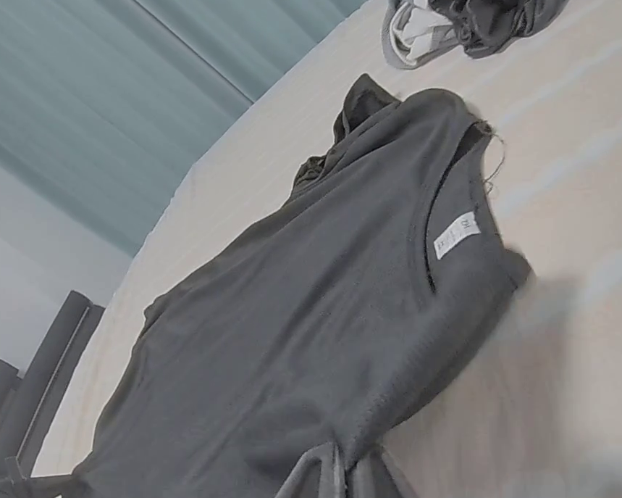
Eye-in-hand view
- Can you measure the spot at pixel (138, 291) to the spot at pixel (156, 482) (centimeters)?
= 67.1
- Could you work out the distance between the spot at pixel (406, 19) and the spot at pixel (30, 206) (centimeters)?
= 278.4
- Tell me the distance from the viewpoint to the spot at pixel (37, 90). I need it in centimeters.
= 178.2
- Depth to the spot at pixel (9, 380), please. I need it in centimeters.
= 180.6
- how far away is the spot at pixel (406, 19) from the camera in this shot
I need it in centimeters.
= 41.0
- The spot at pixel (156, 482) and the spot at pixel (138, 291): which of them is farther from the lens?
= spot at pixel (138, 291)
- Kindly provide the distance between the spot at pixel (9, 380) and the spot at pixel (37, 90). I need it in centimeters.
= 167.1
